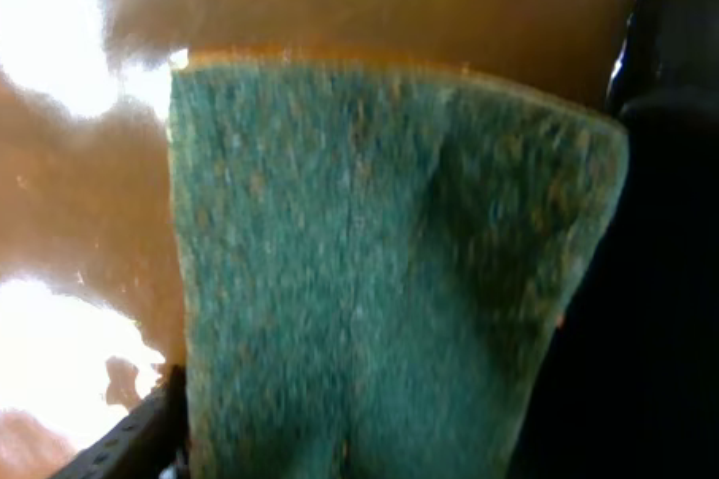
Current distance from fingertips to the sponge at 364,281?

The fingertips are 1.5 inches from the sponge at 364,281.

